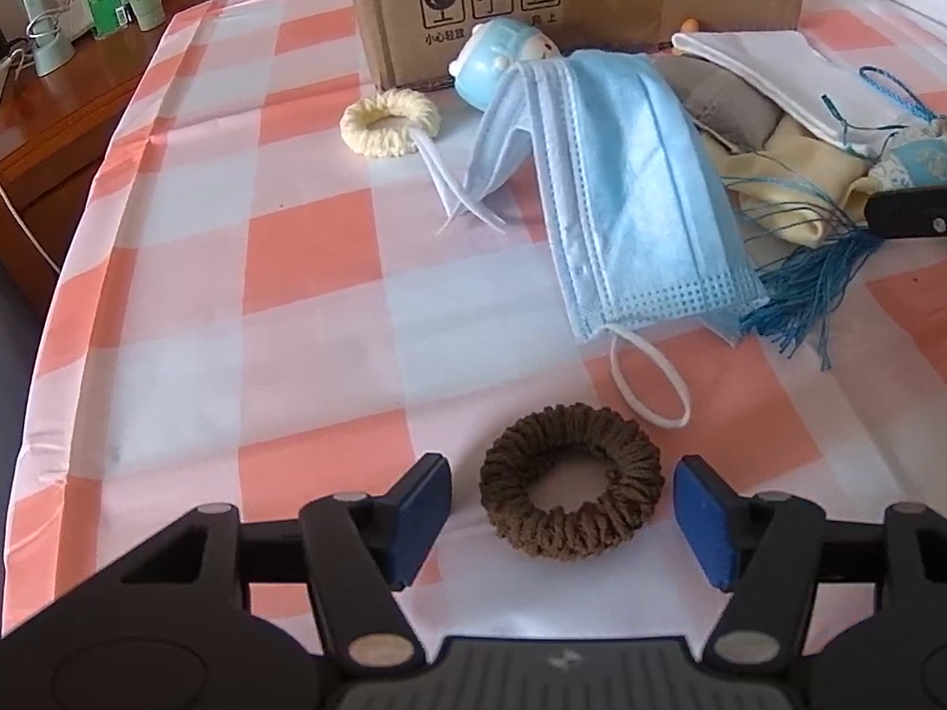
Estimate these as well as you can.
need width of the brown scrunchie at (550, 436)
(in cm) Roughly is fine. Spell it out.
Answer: Four centimetres
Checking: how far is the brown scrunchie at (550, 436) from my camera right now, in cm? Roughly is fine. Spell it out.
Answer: Fifteen centimetres
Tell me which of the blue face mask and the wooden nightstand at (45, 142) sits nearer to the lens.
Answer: The blue face mask
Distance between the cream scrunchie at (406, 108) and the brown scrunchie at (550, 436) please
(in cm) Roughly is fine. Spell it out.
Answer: Eighteen centimetres
